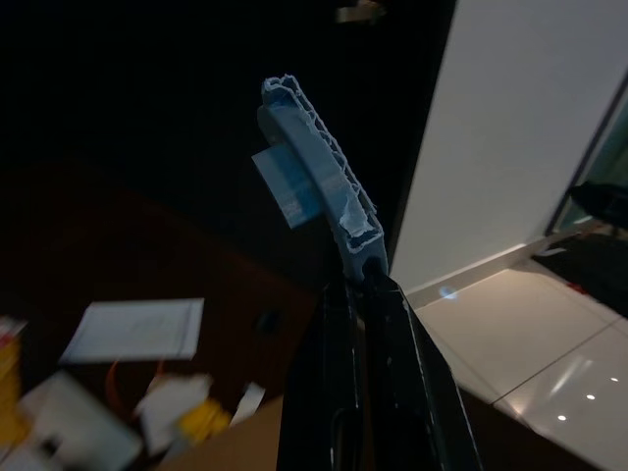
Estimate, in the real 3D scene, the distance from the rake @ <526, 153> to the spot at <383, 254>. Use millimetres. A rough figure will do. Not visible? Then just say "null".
null
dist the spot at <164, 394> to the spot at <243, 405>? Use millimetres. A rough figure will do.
52
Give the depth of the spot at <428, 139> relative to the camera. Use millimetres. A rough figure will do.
929
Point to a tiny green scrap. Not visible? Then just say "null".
null
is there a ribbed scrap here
yes
